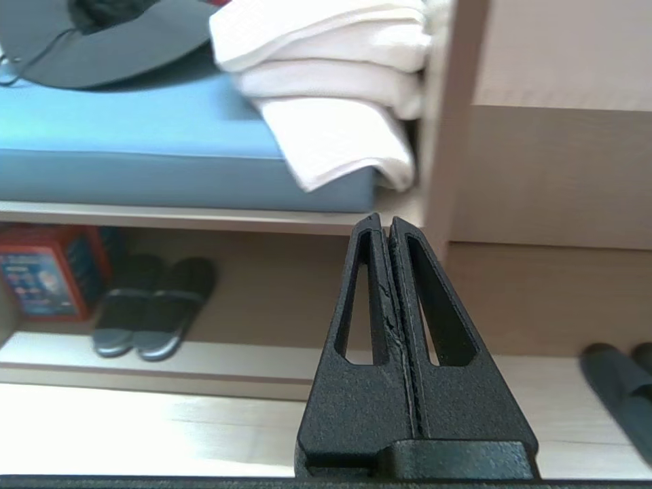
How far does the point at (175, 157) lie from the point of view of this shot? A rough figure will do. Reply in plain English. 59 centimeters, roughly.
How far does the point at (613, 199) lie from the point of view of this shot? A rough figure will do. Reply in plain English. 108 centimeters, roughly.
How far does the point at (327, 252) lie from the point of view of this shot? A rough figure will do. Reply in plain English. 108 centimeters, roughly.
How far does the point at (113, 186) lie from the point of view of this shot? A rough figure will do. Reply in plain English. 62 centimeters, roughly.
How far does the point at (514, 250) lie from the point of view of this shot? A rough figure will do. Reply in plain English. 118 centimeters, roughly.
